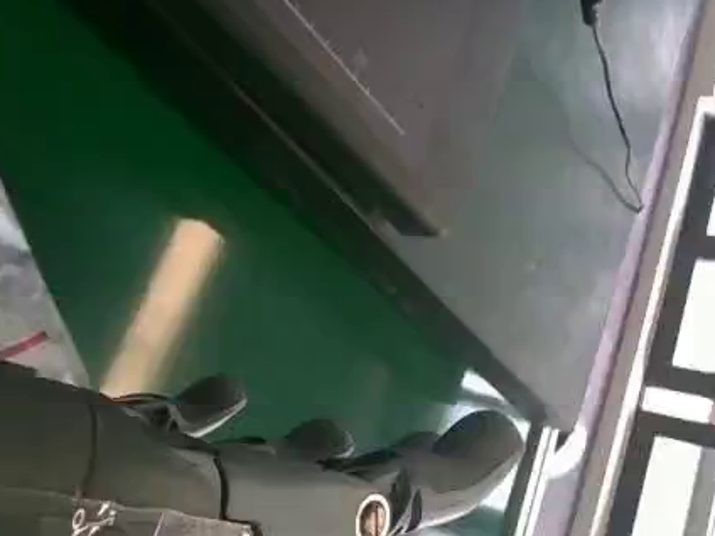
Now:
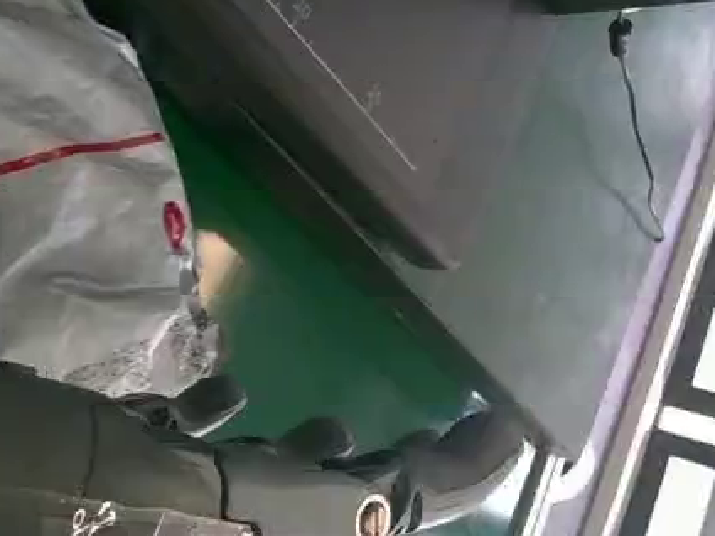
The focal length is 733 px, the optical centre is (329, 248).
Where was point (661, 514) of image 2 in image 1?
[650, 492]
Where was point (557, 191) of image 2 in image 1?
[538, 161]
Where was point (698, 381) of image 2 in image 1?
[678, 360]
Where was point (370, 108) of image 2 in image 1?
[356, 72]
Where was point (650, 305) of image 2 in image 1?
[626, 289]
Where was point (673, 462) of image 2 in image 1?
[659, 441]
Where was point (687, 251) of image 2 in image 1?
[659, 235]
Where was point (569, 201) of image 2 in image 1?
[550, 171]
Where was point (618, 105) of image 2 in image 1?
[591, 76]
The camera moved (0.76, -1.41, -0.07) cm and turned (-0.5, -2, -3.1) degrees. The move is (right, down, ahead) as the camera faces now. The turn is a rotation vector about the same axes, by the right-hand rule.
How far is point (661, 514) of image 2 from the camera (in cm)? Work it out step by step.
Match in image 1: (650, 492)
Lens distortion: small
Corrected for the turn = (650, 492) rotated by (0.5, 2, 3.1) degrees = (666, 507)
Disparity in y = 507 - 514 = -7 px, too small to triangulate
Depth ~ 196.9 cm
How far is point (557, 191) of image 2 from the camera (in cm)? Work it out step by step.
Match in image 1: (538, 161)
Lens distortion: small
Corrected for the turn = (538, 161) rotated by (0.5, 2, 3.1) degrees = (571, 166)
Disparity in y = 166 - 191 = -25 px
Pixels from centre = 166 - 248 = -82 px
Depth = (focal length * move down - pixels from centre * move ahead) / disparity = (733 * (-1.41) - (-82) * (-0.07)) / (-25) = (-1033.53 - 5.74) / (-25) = -1039.27 / (-25) = 41.6 cm
